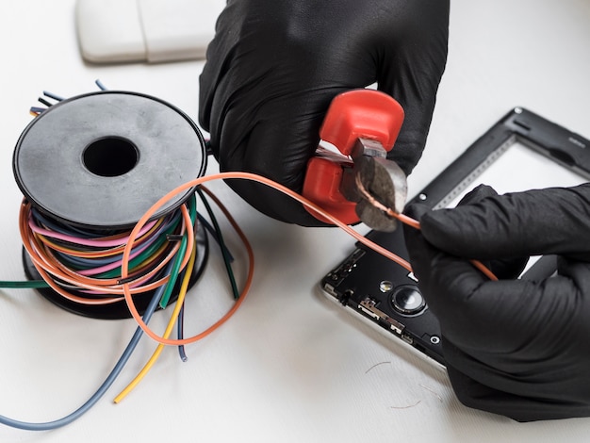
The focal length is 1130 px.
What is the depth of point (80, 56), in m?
0.521
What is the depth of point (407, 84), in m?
0.424
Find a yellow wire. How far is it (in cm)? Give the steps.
Position in the image: (166, 332)
Endpoints: (119, 401), (196, 247)
Span in the image = sqrt((196 - 119)^2 + (401 - 247)^2) = 172 px
Physical span ≈ 6.4 cm
Depth = focal length * physical span / span in the image = 1130 * 6.4 / 172 = 42.0 cm
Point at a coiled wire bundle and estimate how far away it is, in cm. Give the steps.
Position in the image: (107, 198)
Endpoints: (92, 315), (119, 92)
Span in the image = sqrt((119 - 92)^2 + (315 - 92)^2) = 225 px
Physical span ≈ 8.2 cm
Depth = focal length * physical span / span in the image = 1130 * 8.2 / 225 = 41.2 cm
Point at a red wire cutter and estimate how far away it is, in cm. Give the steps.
Position in the image: (359, 161)
Endpoints: (353, 223), (365, 90)
Span in the image = sqrt((365 - 353)^2 + (223 - 90)^2) = 134 px
Physical span ≈ 4.7 cm
Depth = focal length * physical span / span in the image = 1130 * 4.7 / 134 = 39.6 cm
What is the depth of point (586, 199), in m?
0.392
